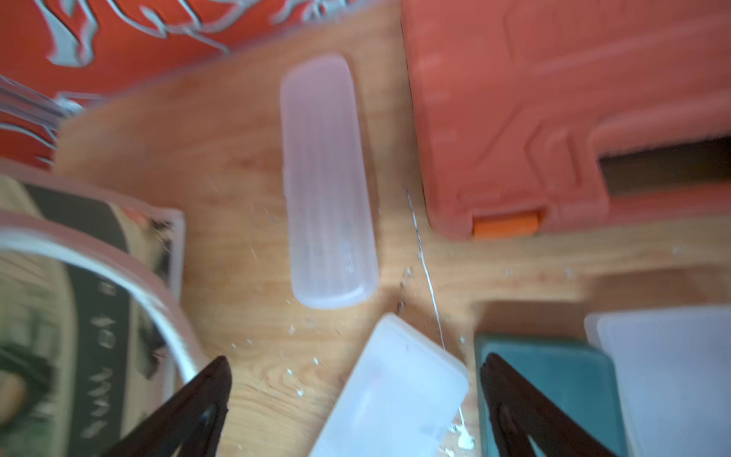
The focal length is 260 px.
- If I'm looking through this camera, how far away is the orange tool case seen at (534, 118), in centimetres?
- The orange tool case seen at (534, 118) is at a depth of 14.6 cm.
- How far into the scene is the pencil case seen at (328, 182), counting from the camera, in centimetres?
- Along the camera's viewing axis, the pencil case seen at (328, 182) is 24.2 cm out.
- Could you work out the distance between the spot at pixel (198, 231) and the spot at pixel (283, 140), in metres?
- As the crow flies, the spot at pixel (198, 231) to the spot at pixel (283, 140) is 0.135 m.
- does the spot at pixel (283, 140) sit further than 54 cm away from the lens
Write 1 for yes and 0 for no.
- 0
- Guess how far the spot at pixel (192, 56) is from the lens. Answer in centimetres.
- The estimated depth of the spot at pixel (192, 56) from the camera is 36.1 cm.
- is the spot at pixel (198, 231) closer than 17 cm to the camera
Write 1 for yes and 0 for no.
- 0
